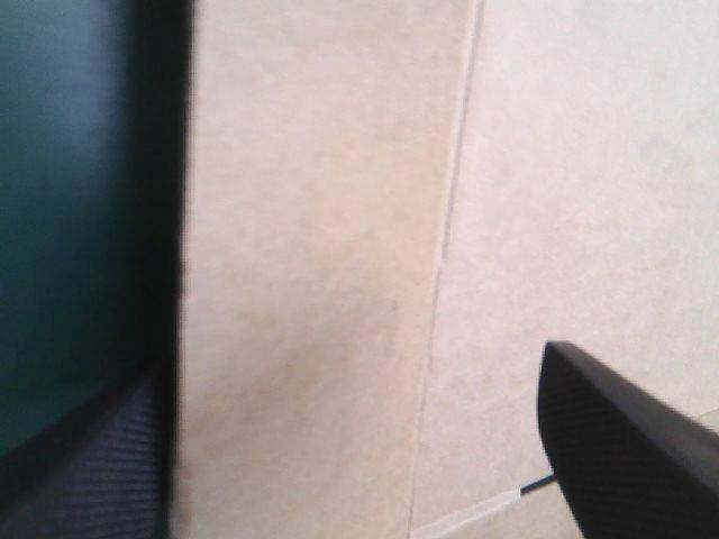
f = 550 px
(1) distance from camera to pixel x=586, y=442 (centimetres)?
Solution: ~9.9cm.
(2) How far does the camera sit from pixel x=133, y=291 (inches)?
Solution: ~5.2in.
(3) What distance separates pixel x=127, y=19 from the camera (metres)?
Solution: ~0.116m.
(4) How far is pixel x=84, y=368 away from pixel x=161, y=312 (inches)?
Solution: ~0.8in.
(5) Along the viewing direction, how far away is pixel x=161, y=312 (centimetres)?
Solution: ~13.6cm.
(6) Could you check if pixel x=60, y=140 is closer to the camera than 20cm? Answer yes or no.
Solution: Yes.
